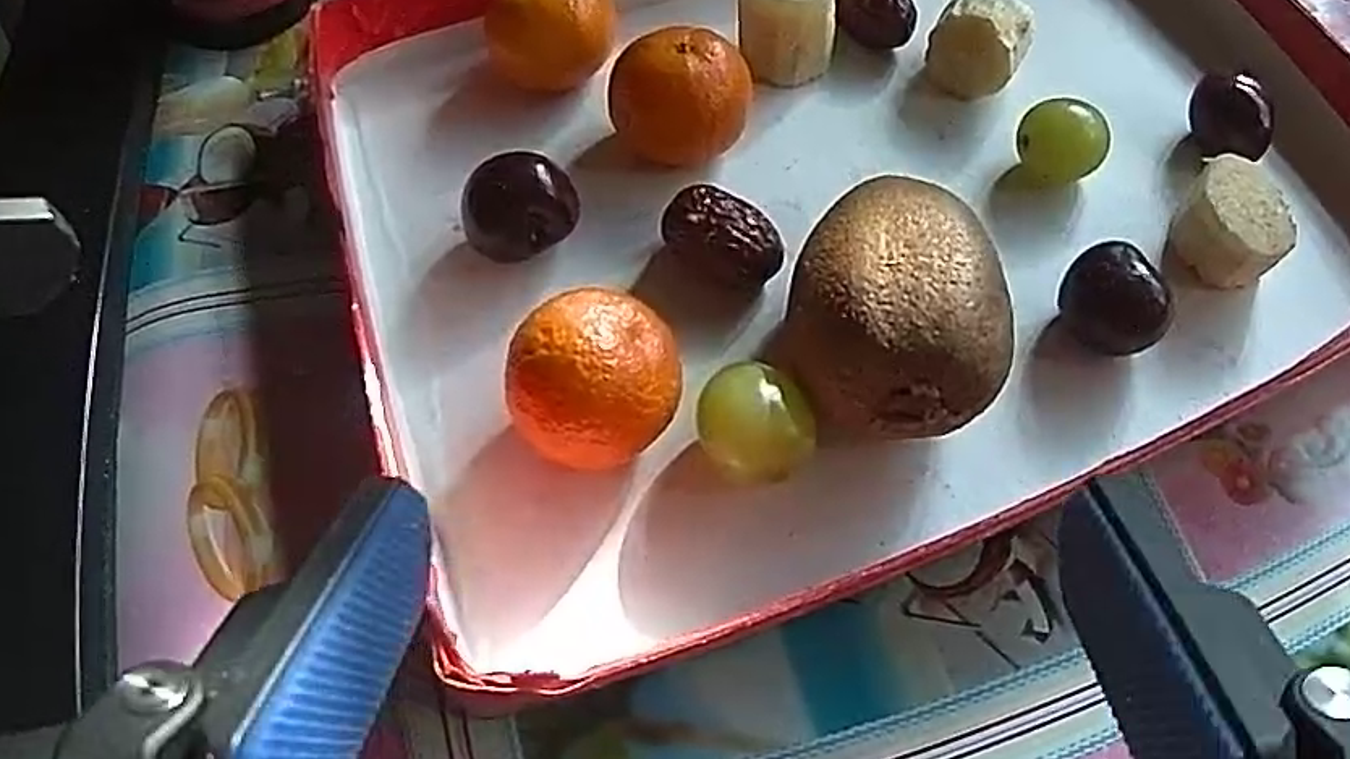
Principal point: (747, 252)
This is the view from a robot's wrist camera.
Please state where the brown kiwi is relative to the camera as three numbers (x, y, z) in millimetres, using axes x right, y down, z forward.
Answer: [31, 14, 190]
